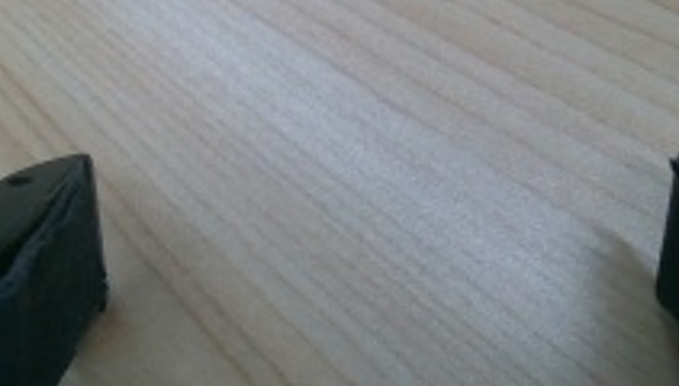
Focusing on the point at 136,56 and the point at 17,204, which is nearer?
the point at 17,204

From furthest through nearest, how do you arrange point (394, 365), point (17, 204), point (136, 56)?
point (136, 56) > point (394, 365) > point (17, 204)

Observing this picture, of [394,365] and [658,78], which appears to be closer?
[394,365]

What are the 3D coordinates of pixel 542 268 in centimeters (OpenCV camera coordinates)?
(3.0, 1.1, 10.4)

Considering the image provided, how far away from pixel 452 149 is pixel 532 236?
0.72 inches

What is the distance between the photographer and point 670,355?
0.10 m

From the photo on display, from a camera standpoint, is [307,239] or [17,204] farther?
[307,239]

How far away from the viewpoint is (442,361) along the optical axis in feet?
0.32

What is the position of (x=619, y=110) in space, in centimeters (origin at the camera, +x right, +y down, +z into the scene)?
(4.6, -1.4, 11.6)

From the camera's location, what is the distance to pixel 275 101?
0.12 m

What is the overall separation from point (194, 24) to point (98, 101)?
0.071ft

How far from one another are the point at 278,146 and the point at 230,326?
0.096 ft

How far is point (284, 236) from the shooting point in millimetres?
106

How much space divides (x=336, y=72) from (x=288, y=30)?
0.040 ft

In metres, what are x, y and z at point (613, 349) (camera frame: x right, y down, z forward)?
(0.038, 0.021, 0.100)

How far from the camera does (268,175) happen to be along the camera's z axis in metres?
0.11

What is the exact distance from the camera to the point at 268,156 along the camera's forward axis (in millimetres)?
111

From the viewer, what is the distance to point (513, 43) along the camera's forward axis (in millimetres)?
121

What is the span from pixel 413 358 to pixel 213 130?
0.05 meters

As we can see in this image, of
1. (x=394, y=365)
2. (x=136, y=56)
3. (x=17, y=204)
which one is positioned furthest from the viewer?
(x=136, y=56)

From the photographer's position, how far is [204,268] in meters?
0.10

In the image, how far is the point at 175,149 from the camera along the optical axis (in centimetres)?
11.1
